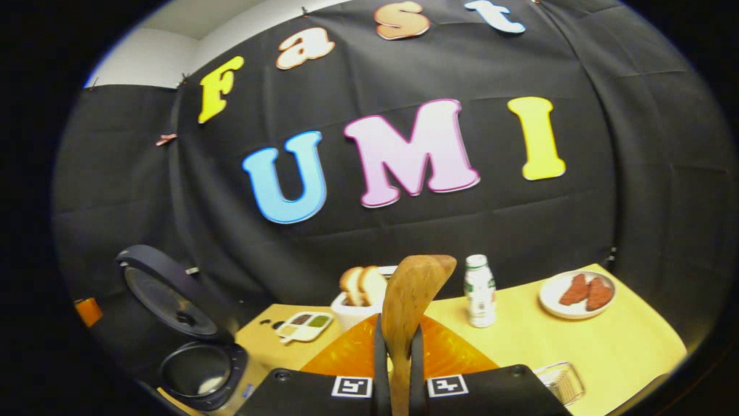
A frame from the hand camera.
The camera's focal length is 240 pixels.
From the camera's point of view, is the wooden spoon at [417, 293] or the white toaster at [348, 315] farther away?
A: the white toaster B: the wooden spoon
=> A
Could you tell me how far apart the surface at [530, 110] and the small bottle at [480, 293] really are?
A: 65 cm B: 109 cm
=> A
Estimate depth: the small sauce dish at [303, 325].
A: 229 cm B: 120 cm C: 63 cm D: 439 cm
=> C
